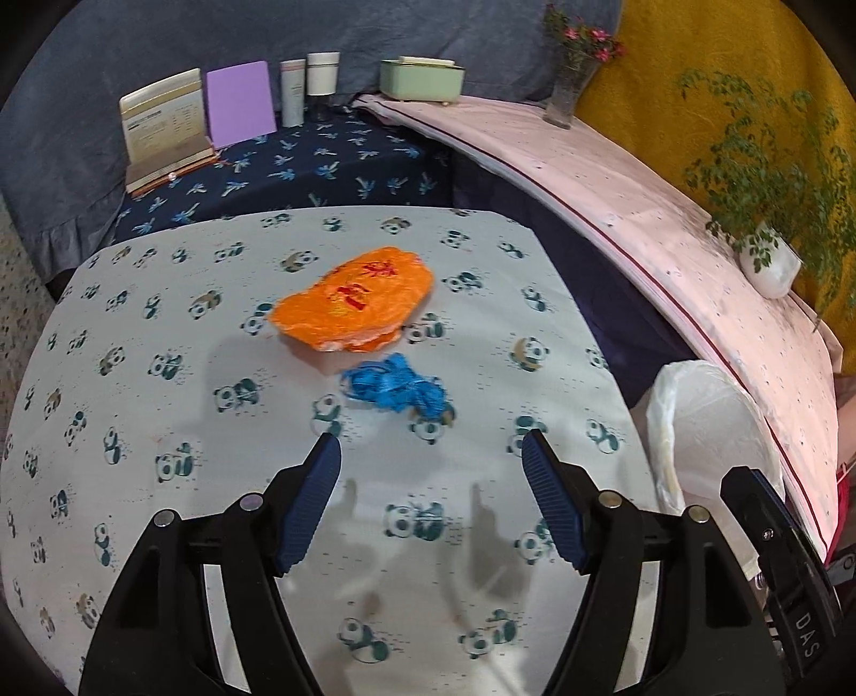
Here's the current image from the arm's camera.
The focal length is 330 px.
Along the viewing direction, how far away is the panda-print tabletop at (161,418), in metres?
about 0.184 metres
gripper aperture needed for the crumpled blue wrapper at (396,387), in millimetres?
about 36 millimetres
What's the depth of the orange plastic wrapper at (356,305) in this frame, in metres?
about 0.243 metres
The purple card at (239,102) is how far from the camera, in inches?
about 20.8 inches
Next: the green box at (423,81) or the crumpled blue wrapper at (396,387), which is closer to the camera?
the crumpled blue wrapper
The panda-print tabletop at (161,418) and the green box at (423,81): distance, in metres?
about 0.838 metres
